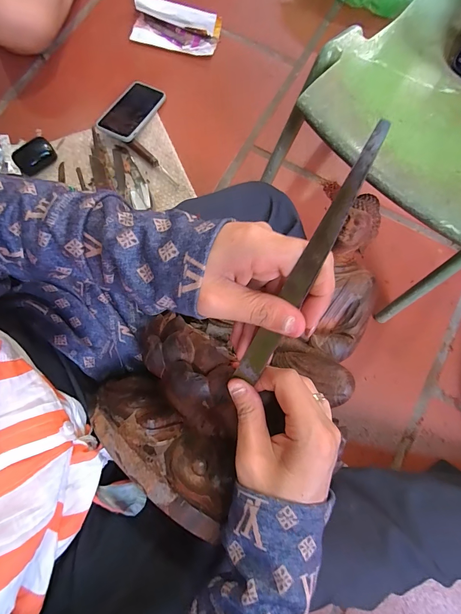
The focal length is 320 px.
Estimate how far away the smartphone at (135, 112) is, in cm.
67.1
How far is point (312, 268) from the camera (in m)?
0.18
